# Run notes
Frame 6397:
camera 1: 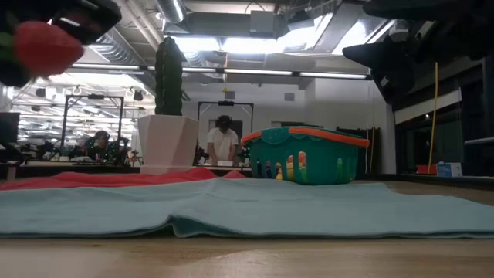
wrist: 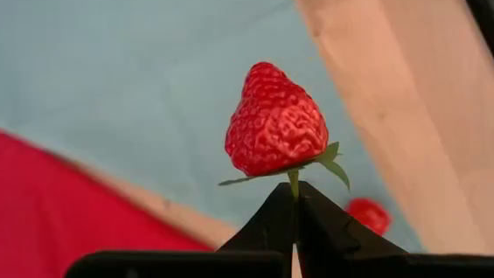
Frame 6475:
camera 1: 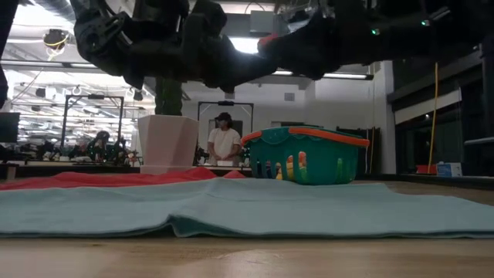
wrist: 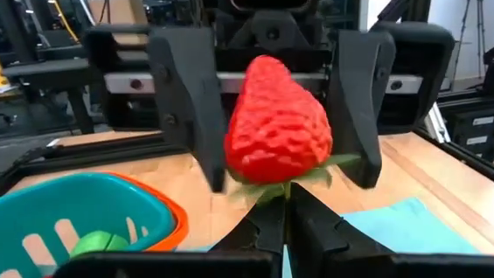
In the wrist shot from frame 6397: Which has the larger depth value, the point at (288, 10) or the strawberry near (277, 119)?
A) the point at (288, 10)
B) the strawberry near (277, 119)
A

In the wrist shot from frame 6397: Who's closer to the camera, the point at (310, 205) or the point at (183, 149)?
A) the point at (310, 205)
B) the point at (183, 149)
A

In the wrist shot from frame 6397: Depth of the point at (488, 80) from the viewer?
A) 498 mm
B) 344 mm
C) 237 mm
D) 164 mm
D

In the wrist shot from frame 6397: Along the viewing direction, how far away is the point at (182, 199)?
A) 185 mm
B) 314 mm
A

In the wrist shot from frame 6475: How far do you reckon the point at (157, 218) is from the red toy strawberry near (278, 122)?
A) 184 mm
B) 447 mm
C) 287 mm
A

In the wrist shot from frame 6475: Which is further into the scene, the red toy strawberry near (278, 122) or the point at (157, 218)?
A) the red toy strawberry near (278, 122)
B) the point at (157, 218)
B

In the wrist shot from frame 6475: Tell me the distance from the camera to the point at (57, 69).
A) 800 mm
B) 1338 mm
A

